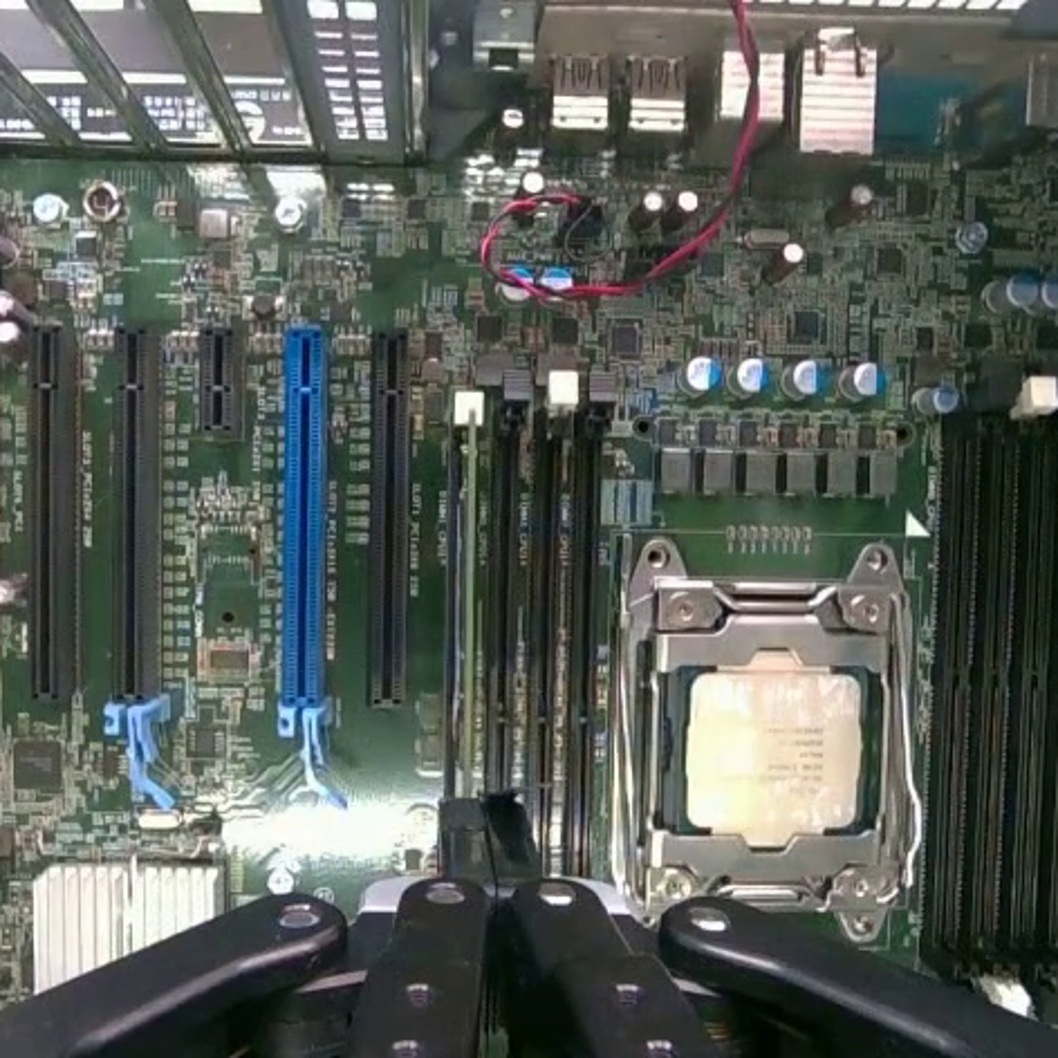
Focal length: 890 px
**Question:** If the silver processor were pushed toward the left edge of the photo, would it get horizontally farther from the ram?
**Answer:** no

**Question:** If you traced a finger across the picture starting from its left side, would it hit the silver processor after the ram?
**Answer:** yes

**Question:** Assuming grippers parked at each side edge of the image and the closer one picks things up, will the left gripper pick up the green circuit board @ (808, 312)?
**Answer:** no

